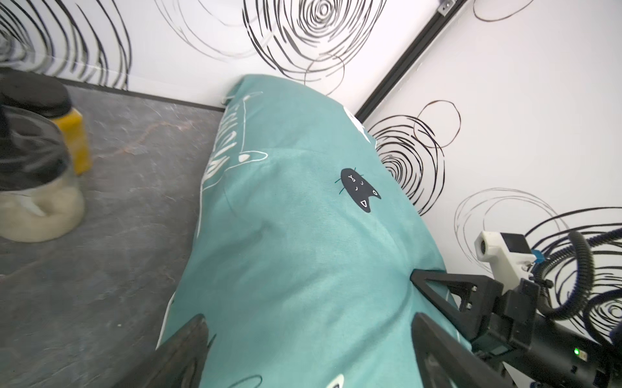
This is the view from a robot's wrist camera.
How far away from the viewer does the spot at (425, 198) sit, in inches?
~23.8 inches
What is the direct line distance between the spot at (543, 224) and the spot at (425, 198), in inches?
~9.0 inches
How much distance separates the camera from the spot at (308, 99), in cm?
~37.5 centimetres
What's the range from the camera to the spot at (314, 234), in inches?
~8.3 inches
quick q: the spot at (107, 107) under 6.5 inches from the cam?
no
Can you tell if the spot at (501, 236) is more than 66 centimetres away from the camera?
no
